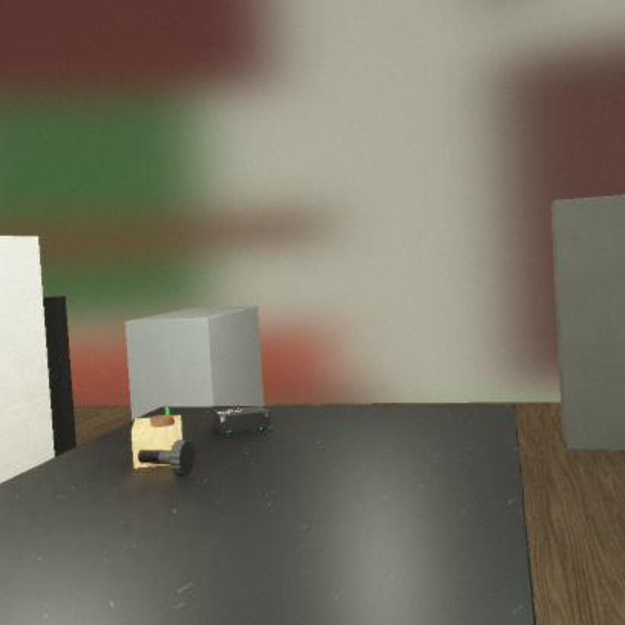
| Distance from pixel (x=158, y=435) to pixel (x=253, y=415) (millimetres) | 248 |
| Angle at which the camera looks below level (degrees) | 4 |
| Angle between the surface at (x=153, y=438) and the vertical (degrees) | 0 |
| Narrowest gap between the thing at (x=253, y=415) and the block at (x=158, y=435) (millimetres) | 114 |
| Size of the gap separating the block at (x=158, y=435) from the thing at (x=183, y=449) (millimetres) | 25 |
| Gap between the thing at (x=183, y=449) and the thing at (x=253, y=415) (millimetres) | 229 |
